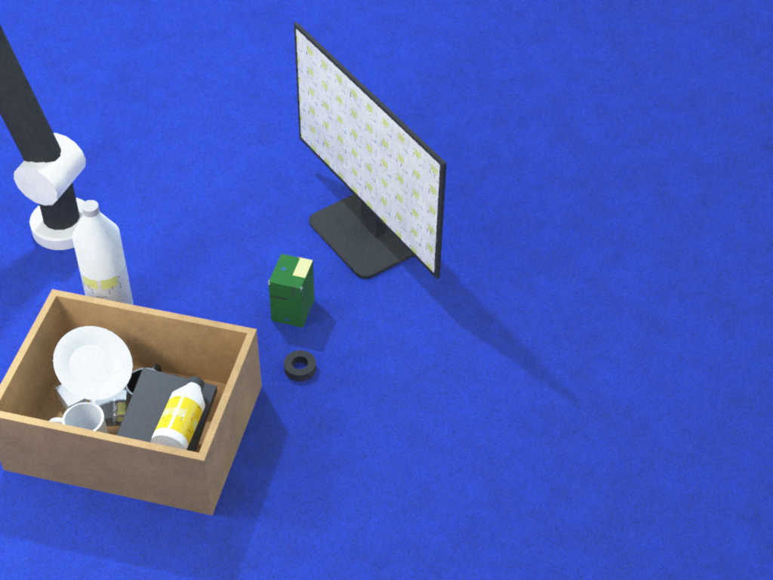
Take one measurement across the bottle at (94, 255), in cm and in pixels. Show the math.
Real size ≈ 8.5 cm
Opposite edges: (77, 259), (122, 250)
Size in the image = √((122 − 77)² + (259 − 250)²) = 46 px
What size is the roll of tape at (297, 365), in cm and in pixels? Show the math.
Real size ≈ 6.1 cm
Opposite edges: (284, 365), (315, 365)
Size in the image = 315 − 284 = 31 px
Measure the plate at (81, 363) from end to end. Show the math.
Real size ≈ 14.1 cm
Opposite edges: (53, 363), (131, 363)
Size in the image = 131 − 53 = 78 px
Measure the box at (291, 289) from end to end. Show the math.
Real size ≈ 13.9 cm
Opposite edges: (284, 323), (298, 258)
Size in the image = √((298 − 284)² + (323 − 258)²) = 66 px
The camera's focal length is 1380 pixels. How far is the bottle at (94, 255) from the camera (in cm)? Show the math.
Distance = focal length × real size / size in the image = 1380 × 8.5 / 46 = 255.0 cm
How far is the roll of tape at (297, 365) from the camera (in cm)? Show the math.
Distance = focal length × real size / size in the image = 1380 × 6.1 / 31 = 271.5 cm
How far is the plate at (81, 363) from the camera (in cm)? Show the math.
Distance = focal length × real size / size in the image = 1380 × 14.1 / 78 = 249.5 cm
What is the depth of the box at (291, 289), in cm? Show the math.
Distance = focal length × real size / size in the image = 1380 × 13.9 / 66 = 290.6 cm
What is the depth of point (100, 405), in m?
2.576
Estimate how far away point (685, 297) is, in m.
2.813
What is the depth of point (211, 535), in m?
2.426
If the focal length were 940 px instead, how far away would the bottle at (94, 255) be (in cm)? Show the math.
Distance = focal length × real size / size in the image = 940 × 8.5 / 46 = 173.7 cm
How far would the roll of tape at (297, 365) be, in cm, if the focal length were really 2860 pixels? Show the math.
Distance = focal length × real size / size in the image = 2860 × 6.1 / 31 = 562.8 cm
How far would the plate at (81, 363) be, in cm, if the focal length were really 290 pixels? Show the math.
Distance = focal length × real size / size in the image = 290 × 14.1 / 78 = 52.4 cm
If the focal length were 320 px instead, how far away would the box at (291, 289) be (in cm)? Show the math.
Distance = focal length × real size / size in the image = 320 × 13.9 / 66 = 67.4 cm
